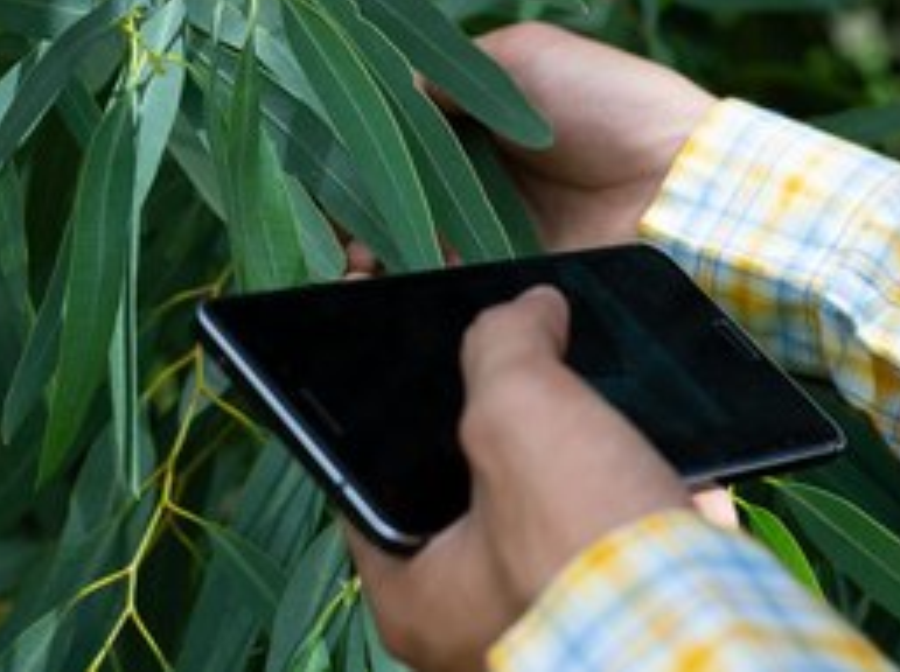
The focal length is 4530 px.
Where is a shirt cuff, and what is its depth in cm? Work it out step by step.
Location: (772, 218)
Edges: (737, 99), (817, 372)
Span in the image = sqrt((817 - 737)^2 + (372 - 99)^2) = 284 px
Real span: about 8.4 cm
Depth = focal length * real span / span in the image = 4530 * 8.4 / 284 = 134.0 cm
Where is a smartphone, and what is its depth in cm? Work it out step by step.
Location: (407, 379)
Edges: (211, 351), (842, 435)
Span in the image = sqrt((842 - 211)^2 + (435 - 351)^2) = 637 px
Real span: about 15.0 cm
Depth = focal length * real span / span in the image = 4530 * 15.0 / 637 = 106.7 cm
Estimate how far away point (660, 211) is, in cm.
133.6
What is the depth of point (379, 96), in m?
1.23
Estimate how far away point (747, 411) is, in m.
1.12
